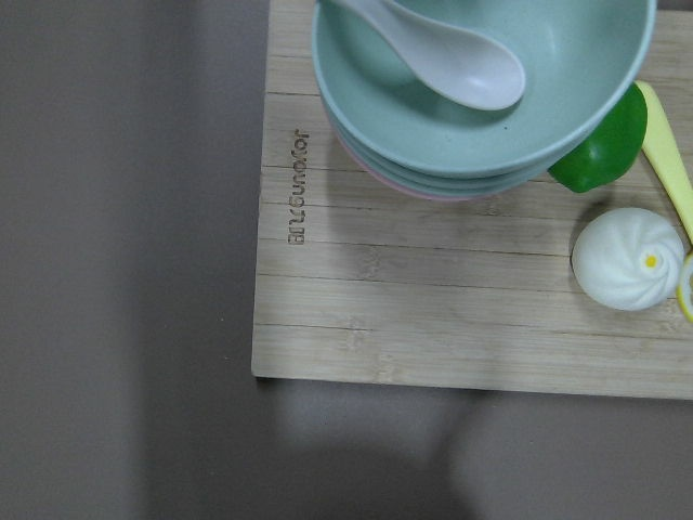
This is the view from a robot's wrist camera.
Question: Work out how far pixel column 78, row 33 is from the camera's viewpoint. Answer in a sentence.
Answer: The depth is 32.3 cm.

Question: Work out how far pixel column 474, row 196 is from the camera's viewpoint. Answer in a sentence.
Answer: The depth is 23.5 cm.

Question: Work out how far pixel column 27, row 141 is from the camera's viewpoint. Answer in a sentence.
Answer: The depth is 32.4 cm.

Question: Work out how far pixel column 517, row 108 is from the camera's viewpoint. Answer in a sentence.
Answer: The depth is 24.8 cm.

Question: Work out how far pixel column 4, row 242 is from the camera's viewpoint. Answer in a sentence.
Answer: The depth is 32.6 cm.

